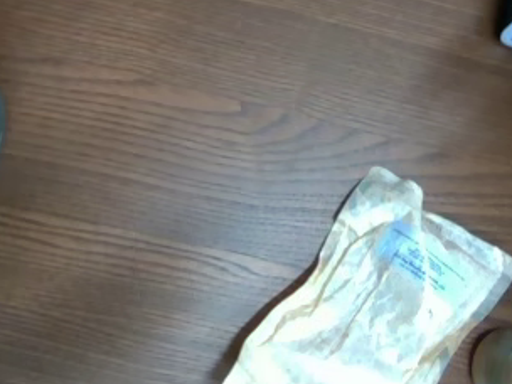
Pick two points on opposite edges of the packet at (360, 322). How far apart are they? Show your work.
Physical size ≈ 12.3 cm
Opposite edges: (305, 283), (438, 378)
Apparent size = sqrt((438 - 305)^2 + (378 - 283)^2) = 163 px
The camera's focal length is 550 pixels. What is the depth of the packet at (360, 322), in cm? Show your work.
Distance from the camera = focal length * physical size / apparent size = 550 * 12.3 / 163 = 41.5 cm
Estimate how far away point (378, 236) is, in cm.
43.7
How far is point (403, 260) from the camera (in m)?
0.43
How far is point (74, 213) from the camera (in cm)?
42.5
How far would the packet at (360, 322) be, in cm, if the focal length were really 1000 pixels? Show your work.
Distance from the camera = focal length * physical size / apparent size = 1000 * 12.3 / 163 = 75.5 cm
